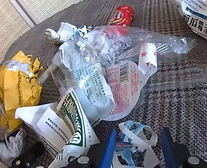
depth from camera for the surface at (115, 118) ~0.139 metres
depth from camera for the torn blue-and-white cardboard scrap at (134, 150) ~0.107 metres
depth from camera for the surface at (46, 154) ~0.173 metres
